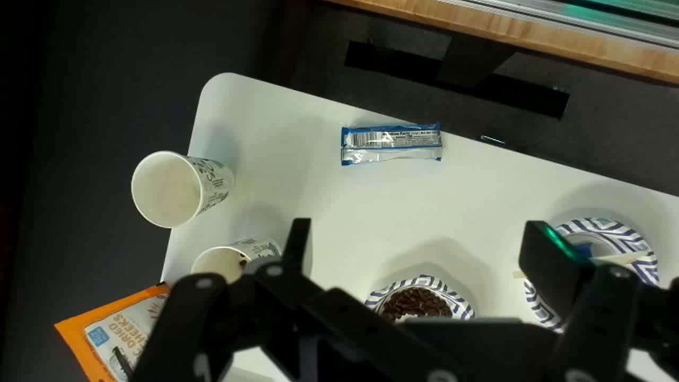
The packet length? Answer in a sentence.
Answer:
It's 128 millimetres long.
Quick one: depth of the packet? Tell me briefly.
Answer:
481 millimetres.
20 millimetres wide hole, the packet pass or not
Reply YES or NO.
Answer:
NO
